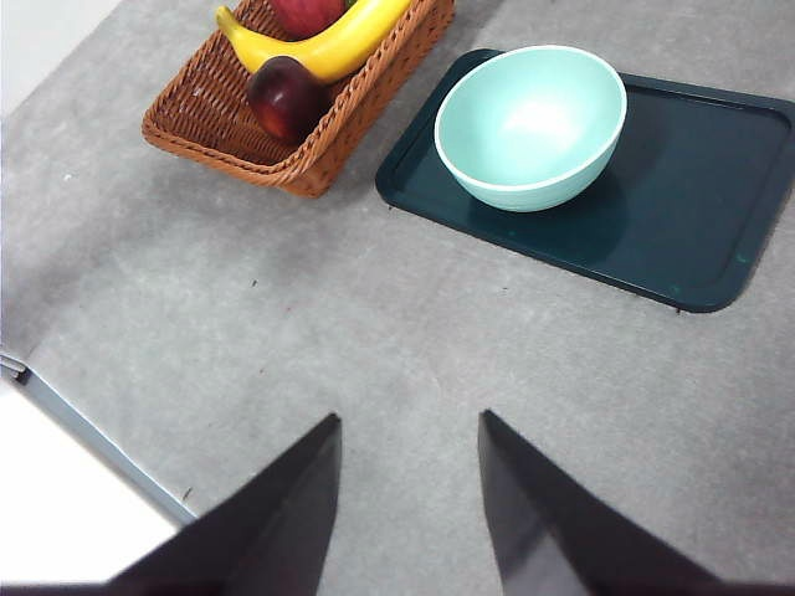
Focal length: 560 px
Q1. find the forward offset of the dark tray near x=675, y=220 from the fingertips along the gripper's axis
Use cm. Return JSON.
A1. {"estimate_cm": 24.2}

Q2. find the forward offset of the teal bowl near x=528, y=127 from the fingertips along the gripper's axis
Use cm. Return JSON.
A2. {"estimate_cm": 32.1}

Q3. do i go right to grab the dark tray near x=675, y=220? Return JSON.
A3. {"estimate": true}

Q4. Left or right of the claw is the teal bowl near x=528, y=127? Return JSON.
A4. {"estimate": "right"}

